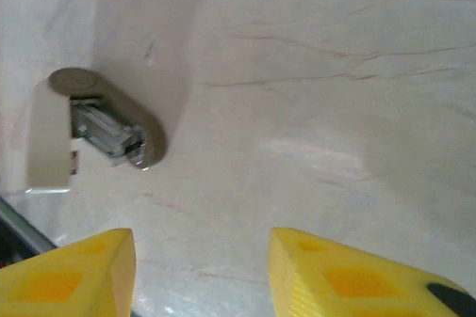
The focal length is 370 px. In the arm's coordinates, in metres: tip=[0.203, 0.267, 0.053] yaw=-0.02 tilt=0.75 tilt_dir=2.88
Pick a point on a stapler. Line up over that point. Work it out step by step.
Stapler: pixel (52, 131)
Going straight down, the gripper lands at: (289, 182)
Offset right in the image ≈ -0.083 m
Offset up in the image ≈ 0.009 m
Image right, in the arm's axes = (cos(yaw), sin(yaw)) = (cos(-0.02), sin(-0.02)) = (1.000, -0.020)
Image up, in the arm's axes = (-sin(yaw), cos(yaw)) = (0.020, 1.000)
Move = offset right · image right + offset up · image up = -0.083 · (1.000, -0.020) + 0.009 · (0.020, 1.000) = (-0.083, 0.011) m
Target = tip + move = (0.203, 0.267) + (-0.083, 0.011) = (0.120, 0.278) m
Distance to move = √((-0.083)² + 0.011²) = 0.084 m
Lined up already (within 0.02 m)? 0.084 ≥ 0.02, so no
